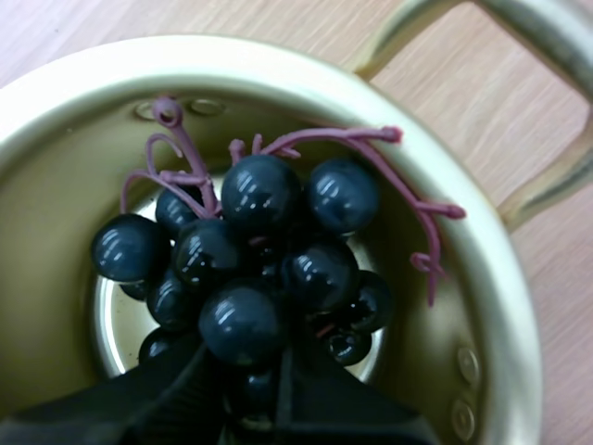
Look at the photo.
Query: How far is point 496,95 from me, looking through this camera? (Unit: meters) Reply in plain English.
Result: The depth is 0.141 m.
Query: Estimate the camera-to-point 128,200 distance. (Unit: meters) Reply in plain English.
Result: It's 0.139 m away.
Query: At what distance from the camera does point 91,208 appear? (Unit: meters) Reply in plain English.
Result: Close to 0.130 m.
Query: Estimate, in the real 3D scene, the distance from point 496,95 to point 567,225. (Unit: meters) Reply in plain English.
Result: About 0.060 m apart.
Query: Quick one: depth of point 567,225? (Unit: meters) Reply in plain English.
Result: Roughly 0.143 m from the viewpoint.
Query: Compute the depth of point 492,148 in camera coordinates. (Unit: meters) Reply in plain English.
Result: Roughly 0.142 m.
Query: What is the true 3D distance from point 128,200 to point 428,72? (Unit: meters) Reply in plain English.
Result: About 0.128 m apart.
